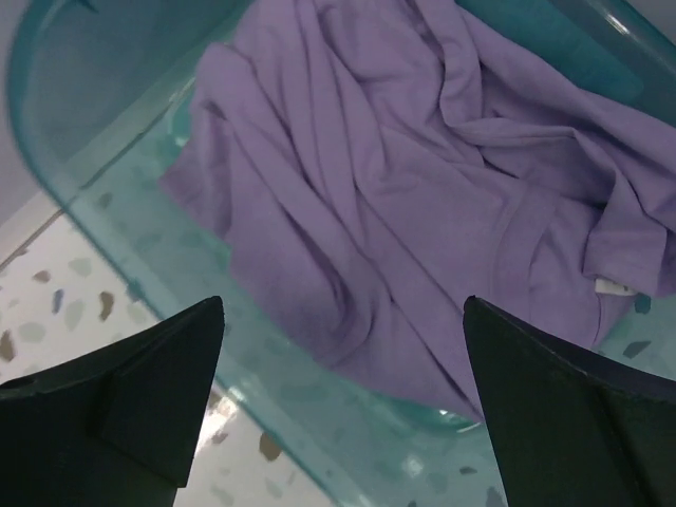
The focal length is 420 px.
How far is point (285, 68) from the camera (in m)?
0.238
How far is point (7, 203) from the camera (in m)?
0.275
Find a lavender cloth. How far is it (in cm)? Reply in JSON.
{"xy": [393, 164], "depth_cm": 24.4}
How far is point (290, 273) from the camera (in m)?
0.247
